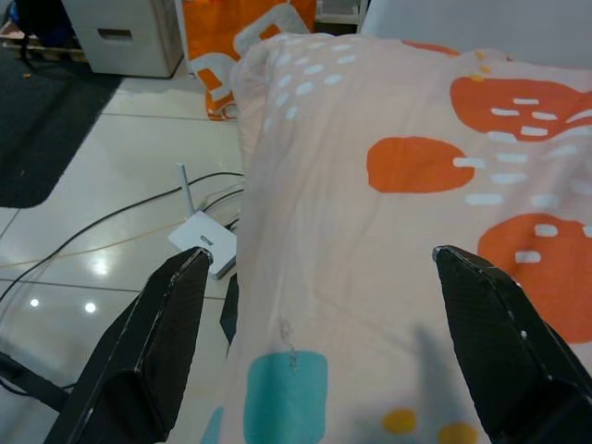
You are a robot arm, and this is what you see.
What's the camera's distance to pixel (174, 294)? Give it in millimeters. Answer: 85
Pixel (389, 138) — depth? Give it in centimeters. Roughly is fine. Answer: 23
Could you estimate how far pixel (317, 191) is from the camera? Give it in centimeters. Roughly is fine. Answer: 23
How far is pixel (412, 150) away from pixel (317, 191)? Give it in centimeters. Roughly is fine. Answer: 6
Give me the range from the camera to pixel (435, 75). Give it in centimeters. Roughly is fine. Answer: 26
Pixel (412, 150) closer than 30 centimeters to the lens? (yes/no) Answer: Yes.
